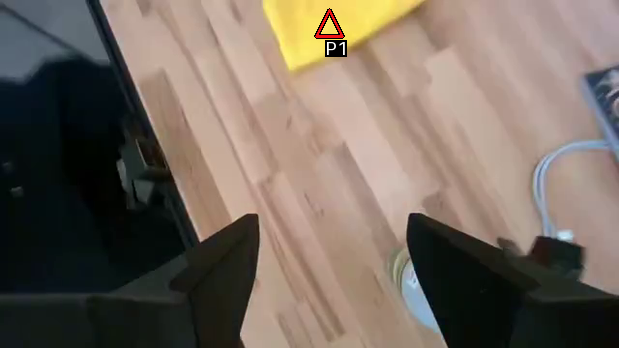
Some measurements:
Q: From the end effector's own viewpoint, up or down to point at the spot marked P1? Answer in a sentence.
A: Per the wrist feed, pointing the jaws at the spot marked P1 needs a move up.
